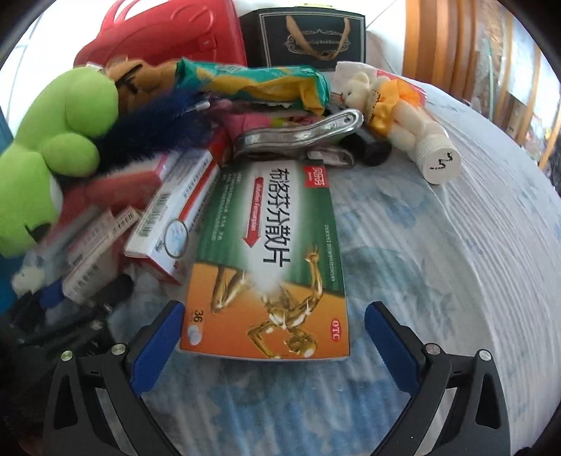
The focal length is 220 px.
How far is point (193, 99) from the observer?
130 millimetres

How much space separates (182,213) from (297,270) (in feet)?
0.27

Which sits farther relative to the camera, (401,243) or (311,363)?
(401,243)

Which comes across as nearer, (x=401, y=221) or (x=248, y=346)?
(x=248, y=346)

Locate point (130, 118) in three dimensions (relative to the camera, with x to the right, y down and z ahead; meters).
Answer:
(-0.129, -0.107, 0.136)

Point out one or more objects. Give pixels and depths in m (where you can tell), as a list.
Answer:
- red case (168, 35)
- white bottle (435, 158): 0.137 m
- yellow-dressed bear (382, 99): 0.153 m
- large green-and-orange medicine box (270, 259): 0.115 m

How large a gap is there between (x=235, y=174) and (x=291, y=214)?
62mm

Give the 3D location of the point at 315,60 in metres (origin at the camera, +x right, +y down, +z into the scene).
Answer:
(0.084, -0.390, 0.345)

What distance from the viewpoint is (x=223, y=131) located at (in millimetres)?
155

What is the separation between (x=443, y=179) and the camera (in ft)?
0.49

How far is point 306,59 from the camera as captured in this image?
0.34 m

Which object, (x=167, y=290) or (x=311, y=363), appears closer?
(x=311, y=363)

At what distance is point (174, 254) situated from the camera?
12.5 cm

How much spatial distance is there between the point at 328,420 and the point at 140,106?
0.873 feet

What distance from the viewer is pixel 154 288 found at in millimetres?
137

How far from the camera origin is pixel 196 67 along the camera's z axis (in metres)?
0.12

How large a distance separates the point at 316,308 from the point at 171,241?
9.2 centimetres

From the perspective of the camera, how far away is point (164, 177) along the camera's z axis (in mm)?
141
